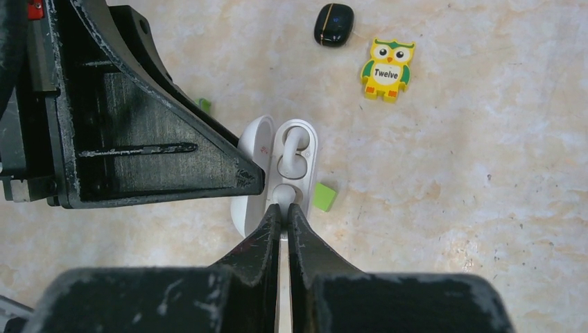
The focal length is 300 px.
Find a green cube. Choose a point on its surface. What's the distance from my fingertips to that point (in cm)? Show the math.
Where the fingertips would meet: pixel (286, 210), depth ≈ 14.9 cm
Green cube: pixel (325, 194), depth ≈ 32.9 cm
Forward = object depth - fingertip depth = 32.9 - 14.9 = 18.0 cm
Right of the fingertips ≈ 3.8 cm
Down from the fingertips ≈ 0.8 cm
Total distance = √(forward² + right² + down²) = √(18.0² + 3.8² + 0.8²) = 18.4 cm
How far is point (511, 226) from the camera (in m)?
0.30
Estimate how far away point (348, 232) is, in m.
0.34
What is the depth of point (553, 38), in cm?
32.0
